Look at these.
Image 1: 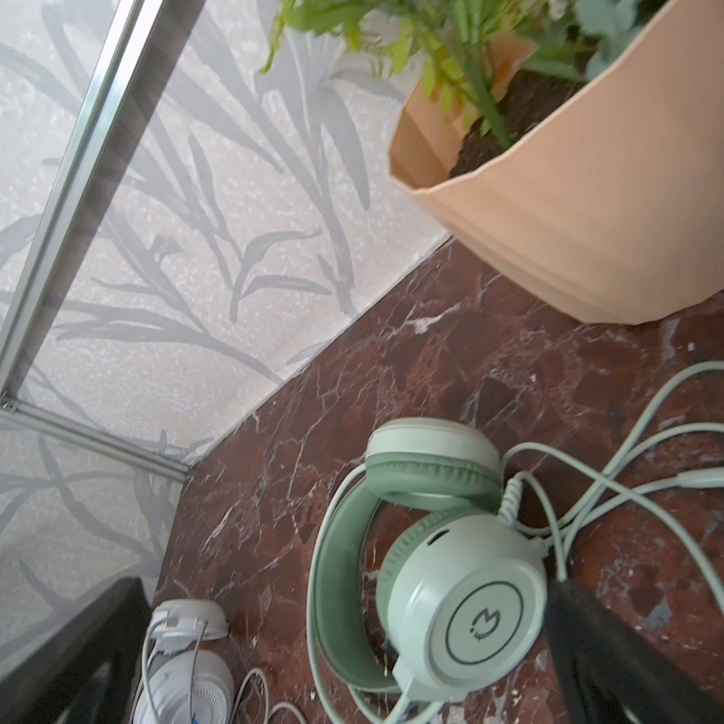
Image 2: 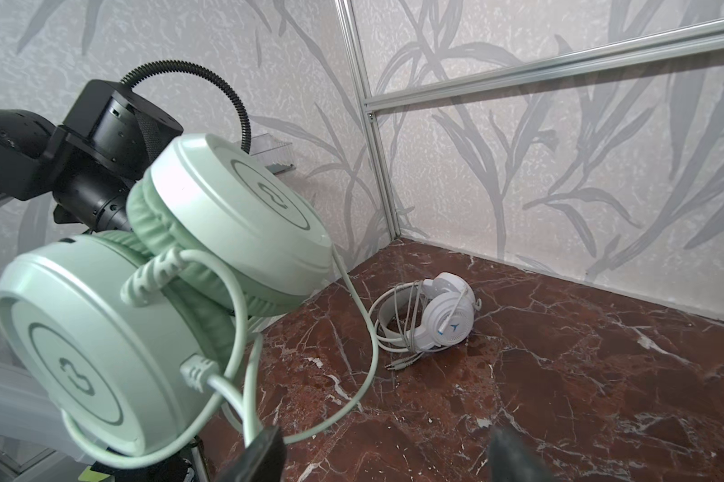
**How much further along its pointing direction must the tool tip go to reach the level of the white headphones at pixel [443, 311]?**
Approximately 37.6 cm.

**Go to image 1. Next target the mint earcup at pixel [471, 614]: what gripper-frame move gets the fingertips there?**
It's 7.5 cm right, 13.0 cm down and 8.1 cm forward.

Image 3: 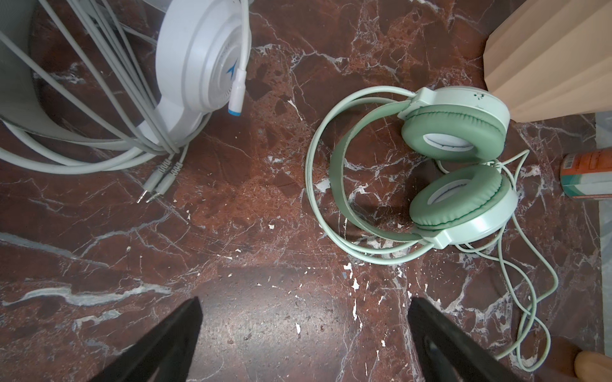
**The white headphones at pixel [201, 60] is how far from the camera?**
I'd estimate 15.1 cm.

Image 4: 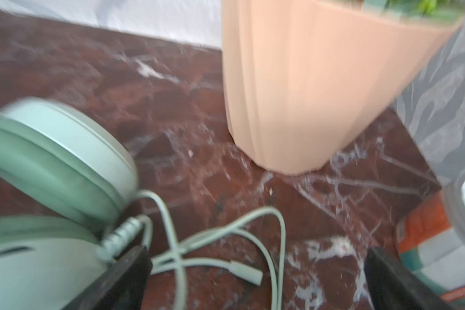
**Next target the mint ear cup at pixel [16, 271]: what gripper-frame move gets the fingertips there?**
10.2 cm left, 0.7 cm down and 0.1 cm back to get there.

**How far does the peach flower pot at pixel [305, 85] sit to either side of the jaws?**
Should be 3.9 cm right.

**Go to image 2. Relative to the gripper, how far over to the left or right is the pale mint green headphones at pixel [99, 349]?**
10.4 cm left, approximately.

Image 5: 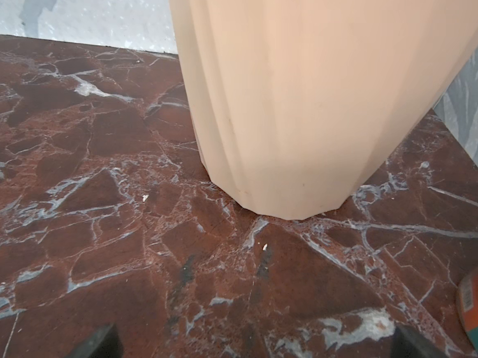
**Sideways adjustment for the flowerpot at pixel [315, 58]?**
It's 2.9 cm right.

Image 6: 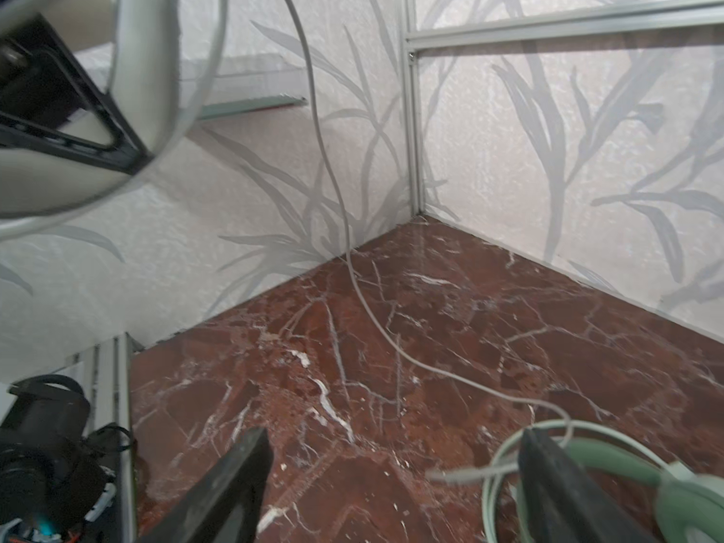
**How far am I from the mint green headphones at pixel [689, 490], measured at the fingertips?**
I'd put it at 32.1 cm.

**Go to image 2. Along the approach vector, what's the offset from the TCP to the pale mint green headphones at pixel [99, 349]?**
Something like 2.8 cm.

